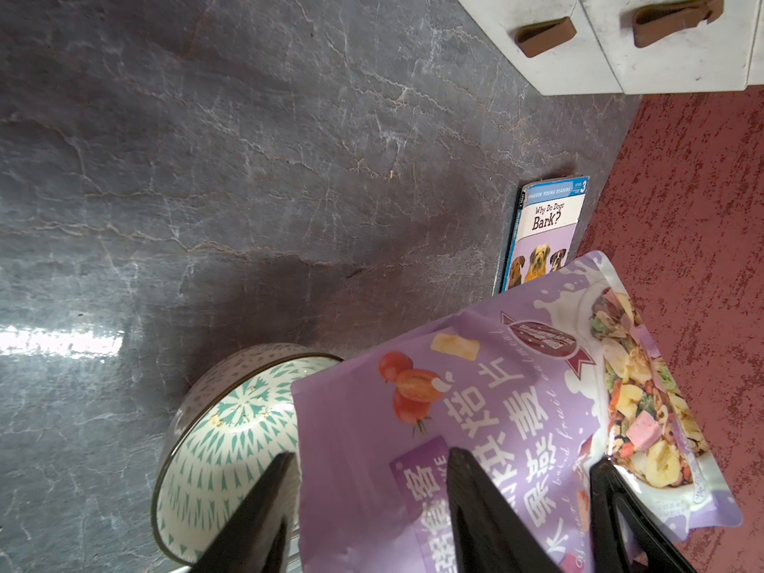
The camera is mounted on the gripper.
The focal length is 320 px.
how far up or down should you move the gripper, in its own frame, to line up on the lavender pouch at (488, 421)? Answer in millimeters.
Down 26 mm.
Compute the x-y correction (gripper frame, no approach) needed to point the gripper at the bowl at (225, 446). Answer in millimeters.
Left 93 mm, then down 89 mm.
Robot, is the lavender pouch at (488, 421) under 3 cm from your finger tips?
No.
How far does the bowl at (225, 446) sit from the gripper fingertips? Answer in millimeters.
Approx. 150 mm.
